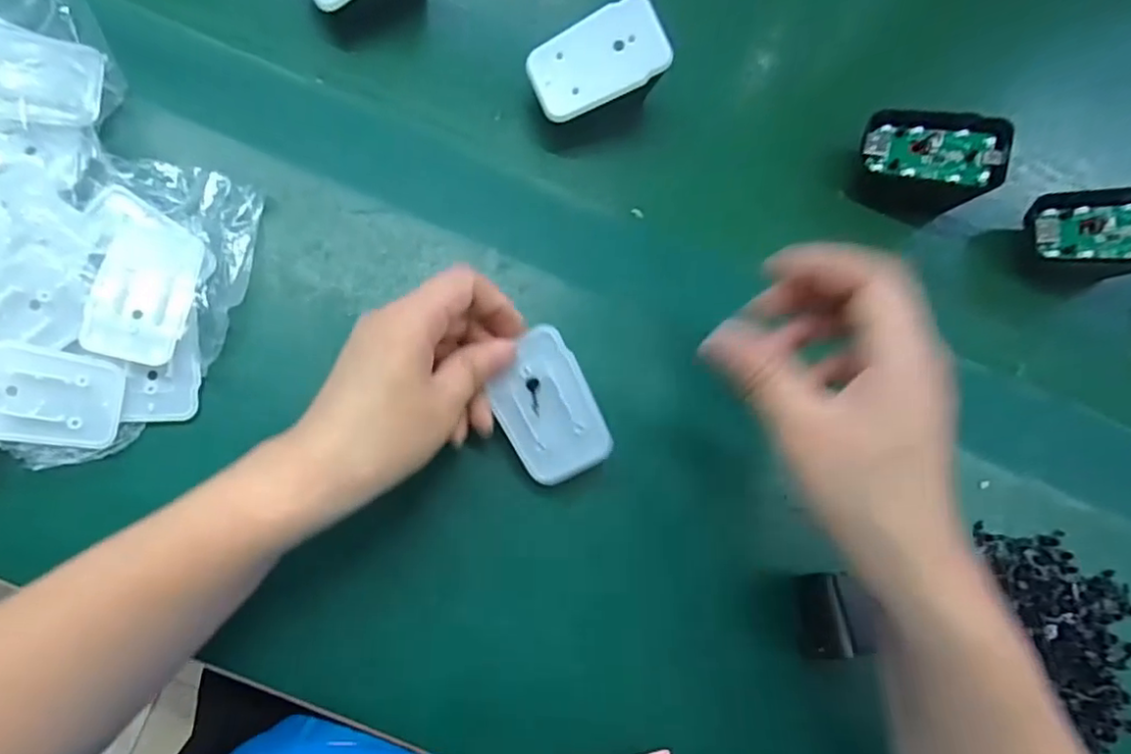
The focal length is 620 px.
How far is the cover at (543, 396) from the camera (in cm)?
29.9
